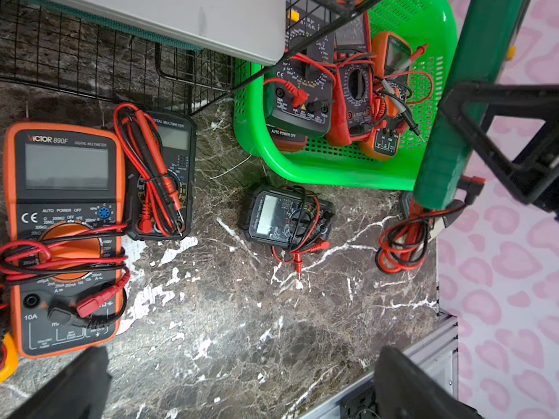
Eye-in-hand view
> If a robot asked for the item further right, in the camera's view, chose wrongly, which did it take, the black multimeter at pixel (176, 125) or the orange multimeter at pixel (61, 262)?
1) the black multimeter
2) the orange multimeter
2
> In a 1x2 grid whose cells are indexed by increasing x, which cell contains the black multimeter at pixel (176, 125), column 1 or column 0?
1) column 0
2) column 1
1
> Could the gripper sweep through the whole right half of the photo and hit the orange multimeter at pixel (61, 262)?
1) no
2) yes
1
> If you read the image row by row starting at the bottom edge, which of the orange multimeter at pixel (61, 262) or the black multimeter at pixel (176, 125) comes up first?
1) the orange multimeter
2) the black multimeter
1
